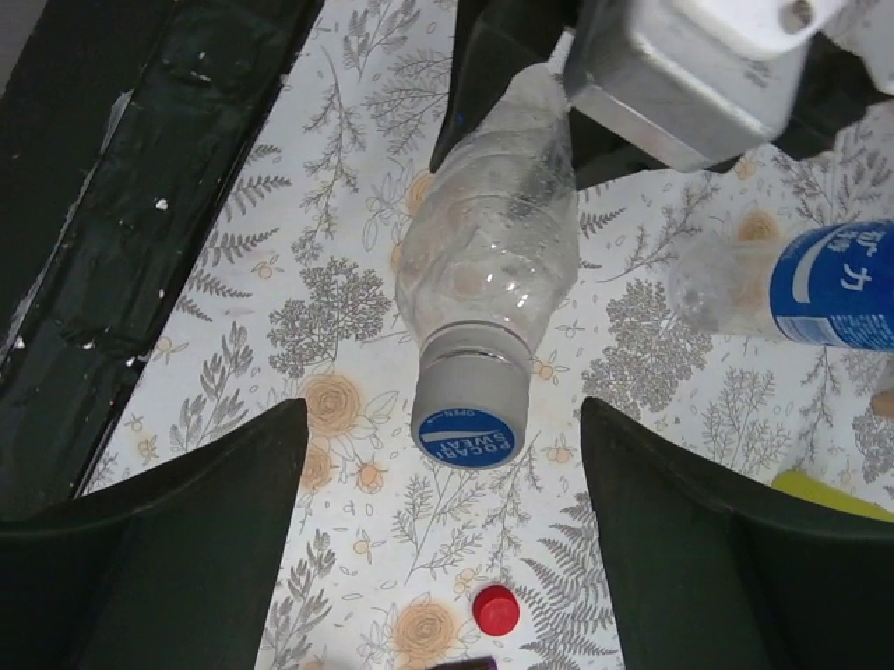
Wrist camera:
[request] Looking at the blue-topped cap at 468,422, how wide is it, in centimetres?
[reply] 2.9cm
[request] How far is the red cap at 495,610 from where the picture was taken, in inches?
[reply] 14.7in
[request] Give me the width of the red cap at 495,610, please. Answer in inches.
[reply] 1.2in
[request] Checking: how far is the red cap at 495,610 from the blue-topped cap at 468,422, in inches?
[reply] 11.5in
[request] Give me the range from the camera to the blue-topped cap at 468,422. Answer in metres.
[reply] 0.134m
